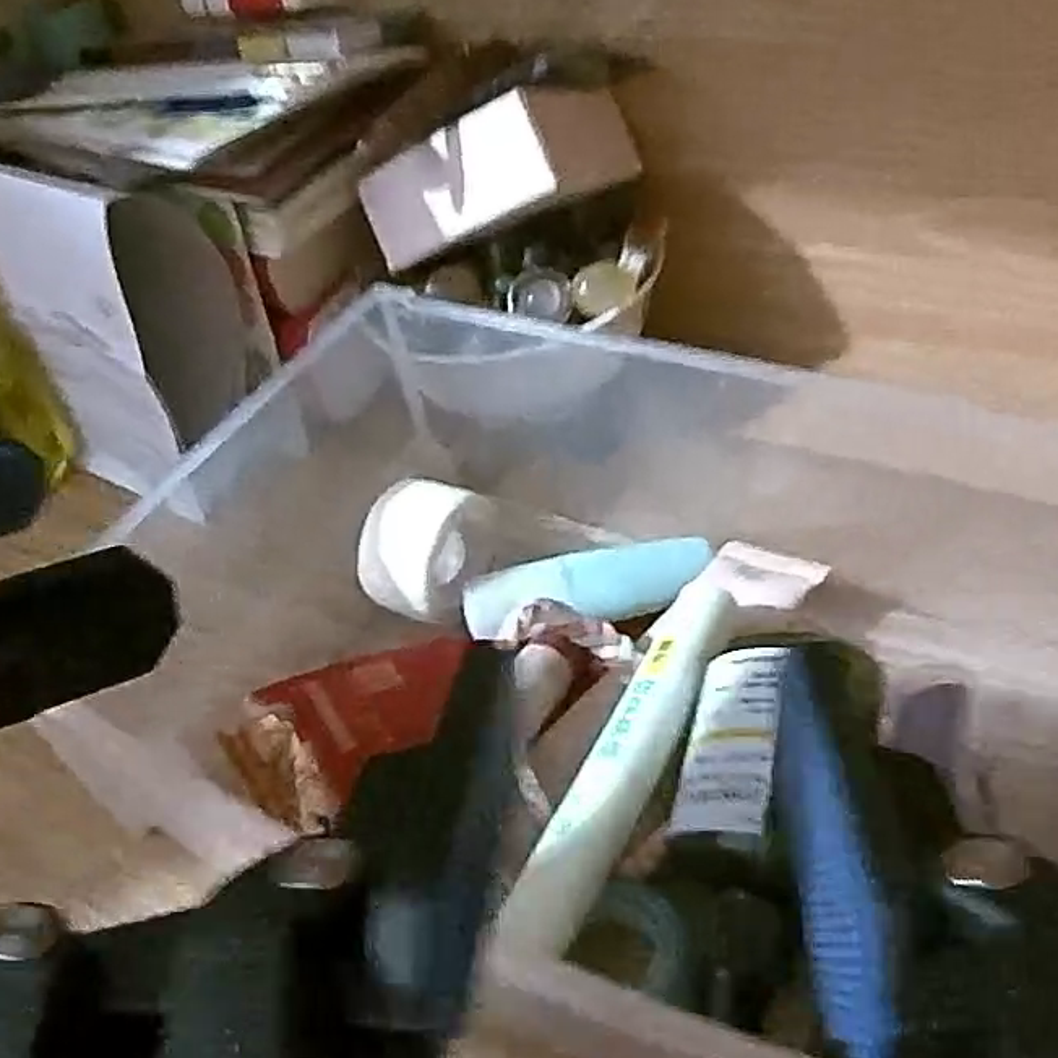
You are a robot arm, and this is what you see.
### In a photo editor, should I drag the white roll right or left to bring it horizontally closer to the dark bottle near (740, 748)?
Right

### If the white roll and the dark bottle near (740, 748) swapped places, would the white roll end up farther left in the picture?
No

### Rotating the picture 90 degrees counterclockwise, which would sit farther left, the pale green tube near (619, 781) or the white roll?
The white roll

